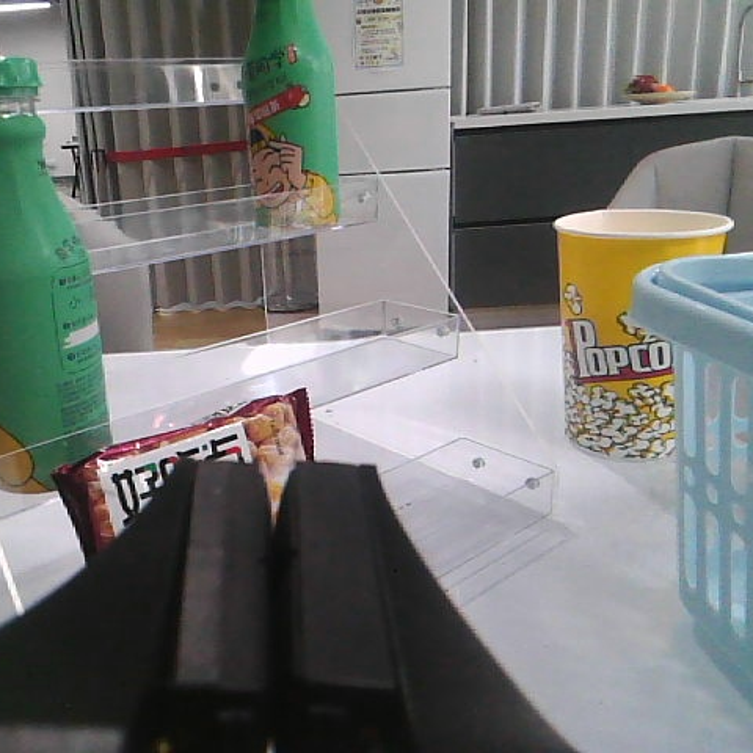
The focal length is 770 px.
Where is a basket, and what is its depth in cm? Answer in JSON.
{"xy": [712, 305], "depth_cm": 32.0}
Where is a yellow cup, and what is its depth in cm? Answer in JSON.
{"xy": [618, 367], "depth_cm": 56.9}
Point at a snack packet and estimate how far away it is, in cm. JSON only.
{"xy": [267, 432], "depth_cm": 40.2}
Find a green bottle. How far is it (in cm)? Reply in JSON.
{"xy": [19, 267], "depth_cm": 35.3}
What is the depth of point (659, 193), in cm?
155.3
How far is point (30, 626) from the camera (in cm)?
7.2
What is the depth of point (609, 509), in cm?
52.7
